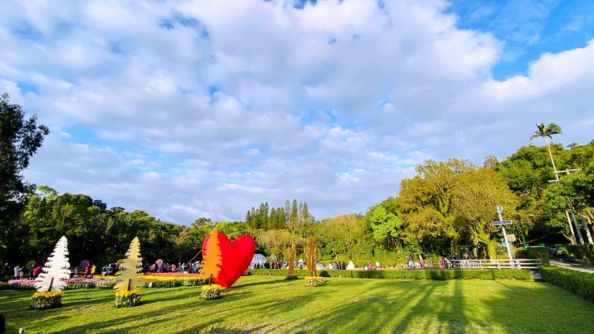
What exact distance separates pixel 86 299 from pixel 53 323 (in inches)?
233

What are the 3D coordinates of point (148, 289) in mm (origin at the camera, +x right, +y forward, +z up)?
(-9701, 19832, -8012)

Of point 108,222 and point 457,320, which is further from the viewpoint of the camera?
point 108,222

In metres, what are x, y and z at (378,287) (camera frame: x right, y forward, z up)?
(4.93, 17.81, -7.31)

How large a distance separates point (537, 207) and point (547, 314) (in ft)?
99.1

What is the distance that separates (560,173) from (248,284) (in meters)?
36.3

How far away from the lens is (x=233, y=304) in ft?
41.8

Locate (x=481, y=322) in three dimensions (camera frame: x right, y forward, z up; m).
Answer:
(5.44, 8.58, -4.56)

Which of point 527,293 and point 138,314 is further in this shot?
point 527,293

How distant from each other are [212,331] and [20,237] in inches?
1224

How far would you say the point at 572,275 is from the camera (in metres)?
12.9

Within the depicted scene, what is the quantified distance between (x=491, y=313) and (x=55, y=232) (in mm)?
37376

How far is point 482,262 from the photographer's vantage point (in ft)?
82.1

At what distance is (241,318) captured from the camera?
32.1 ft

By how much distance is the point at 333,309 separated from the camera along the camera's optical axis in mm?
10974

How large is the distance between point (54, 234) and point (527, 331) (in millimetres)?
38113

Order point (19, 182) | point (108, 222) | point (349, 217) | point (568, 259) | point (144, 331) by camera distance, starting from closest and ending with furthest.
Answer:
1. point (144, 331)
2. point (19, 182)
3. point (568, 259)
4. point (108, 222)
5. point (349, 217)

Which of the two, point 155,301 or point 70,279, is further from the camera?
point 70,279

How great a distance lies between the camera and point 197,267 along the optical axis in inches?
1267

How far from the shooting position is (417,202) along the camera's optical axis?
34064 mm

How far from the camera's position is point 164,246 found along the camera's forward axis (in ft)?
139

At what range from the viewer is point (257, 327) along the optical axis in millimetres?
8581

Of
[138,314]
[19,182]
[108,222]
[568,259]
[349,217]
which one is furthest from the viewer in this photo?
[349,217]
